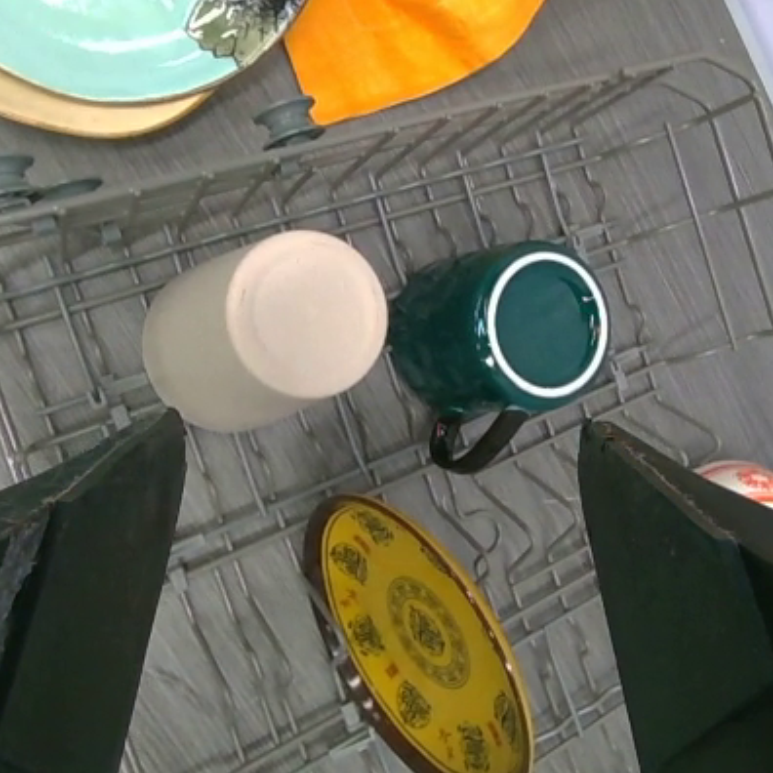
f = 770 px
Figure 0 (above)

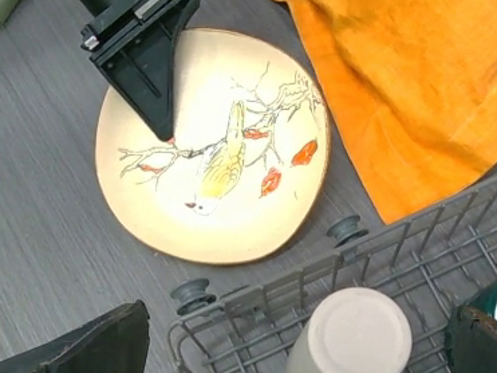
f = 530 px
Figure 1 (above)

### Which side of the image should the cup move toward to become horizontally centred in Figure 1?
Left.

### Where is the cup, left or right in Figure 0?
Left.

